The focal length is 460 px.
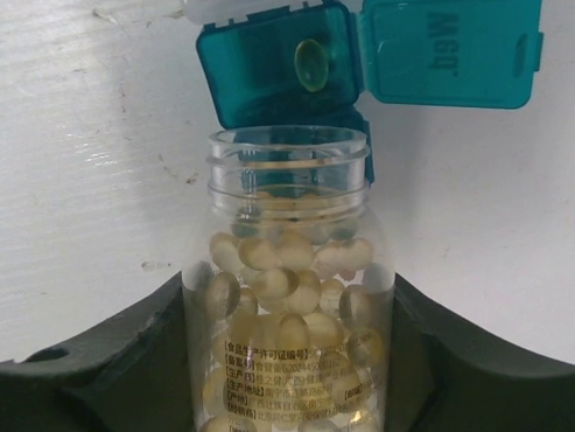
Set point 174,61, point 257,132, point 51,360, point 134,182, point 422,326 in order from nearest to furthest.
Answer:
point 51,360
point 422,326
point 257,132
point 174,61
point 134,182

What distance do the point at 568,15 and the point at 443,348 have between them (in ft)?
0.377

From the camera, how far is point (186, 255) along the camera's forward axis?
0.175m

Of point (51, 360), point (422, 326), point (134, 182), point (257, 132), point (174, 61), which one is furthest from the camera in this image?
point (134, 182)

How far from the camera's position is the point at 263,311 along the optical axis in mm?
93

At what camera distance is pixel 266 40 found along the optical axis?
111 mm

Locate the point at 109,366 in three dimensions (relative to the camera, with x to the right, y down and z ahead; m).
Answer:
(-0.026, 0.022, 0.067)

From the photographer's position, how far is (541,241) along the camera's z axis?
0.184 m

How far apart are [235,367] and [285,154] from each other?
46mm

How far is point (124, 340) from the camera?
0.082m

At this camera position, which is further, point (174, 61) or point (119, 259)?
point (119, 259)

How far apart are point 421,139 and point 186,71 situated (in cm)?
8.0

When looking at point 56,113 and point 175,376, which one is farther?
point 56,113

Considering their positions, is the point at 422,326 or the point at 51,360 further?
the point at 422,326

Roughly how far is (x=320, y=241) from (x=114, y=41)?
85 mm

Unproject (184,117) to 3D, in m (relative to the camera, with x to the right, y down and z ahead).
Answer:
(-0.032, -0.031, 0.143)

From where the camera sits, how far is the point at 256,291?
9.4 cm

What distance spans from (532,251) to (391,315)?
0.364ft

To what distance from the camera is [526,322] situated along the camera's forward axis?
0.702 ft

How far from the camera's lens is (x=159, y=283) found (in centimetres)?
18.2

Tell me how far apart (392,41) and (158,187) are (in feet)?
0.298

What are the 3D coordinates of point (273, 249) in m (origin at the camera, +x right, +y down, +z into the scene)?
(-0.003, 0.007, 0.095)

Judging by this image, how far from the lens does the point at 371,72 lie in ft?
0.379
